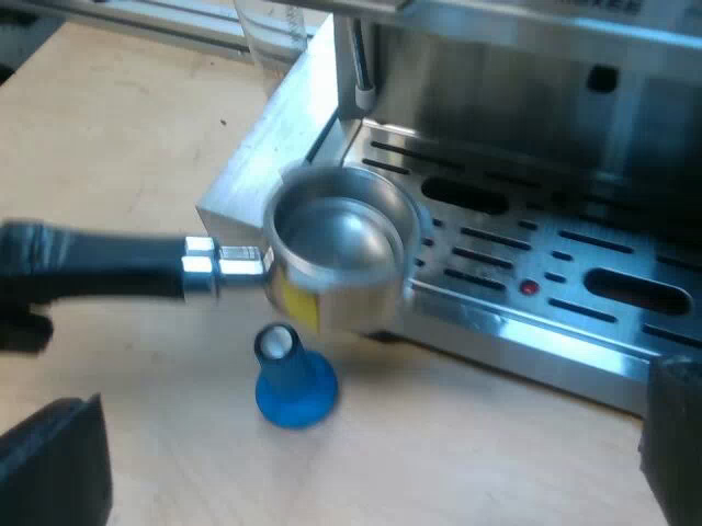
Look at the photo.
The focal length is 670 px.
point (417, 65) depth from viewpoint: 16in.
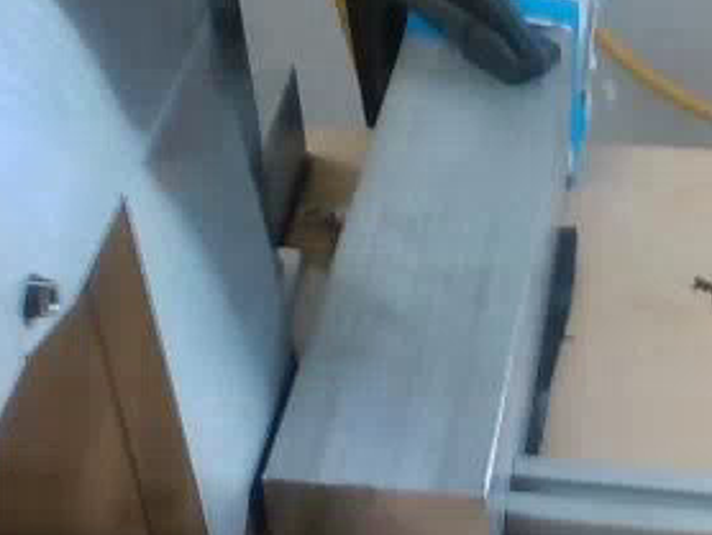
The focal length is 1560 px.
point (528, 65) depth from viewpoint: 26in.
